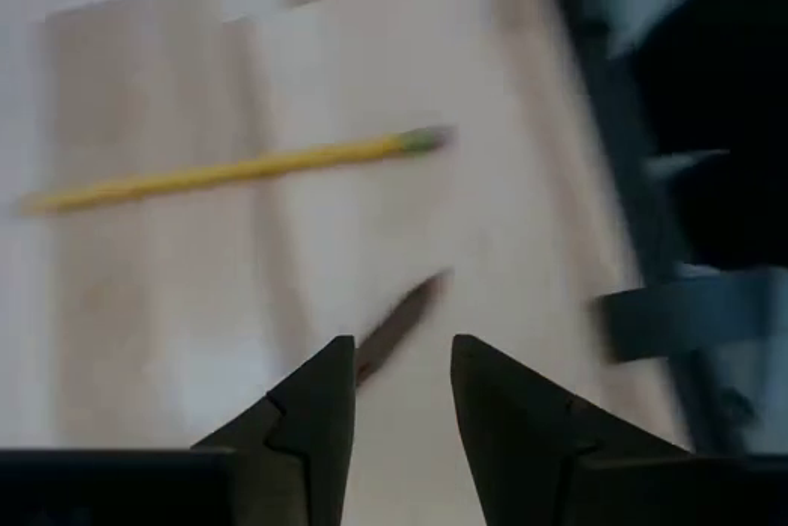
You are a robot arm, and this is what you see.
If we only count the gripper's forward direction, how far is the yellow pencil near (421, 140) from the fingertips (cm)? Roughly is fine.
11 centimetres

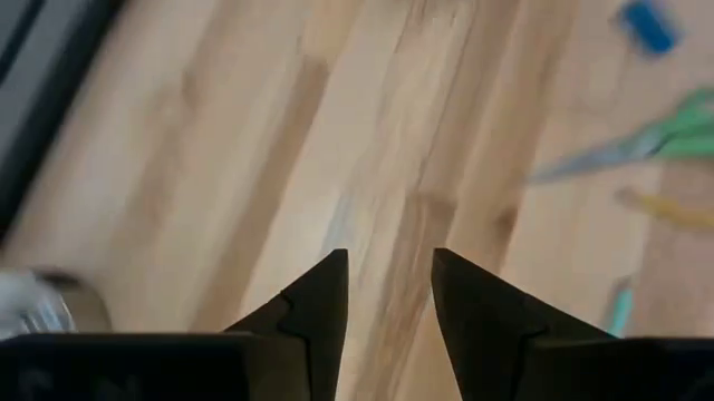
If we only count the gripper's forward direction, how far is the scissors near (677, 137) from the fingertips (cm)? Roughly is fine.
16 centimetres

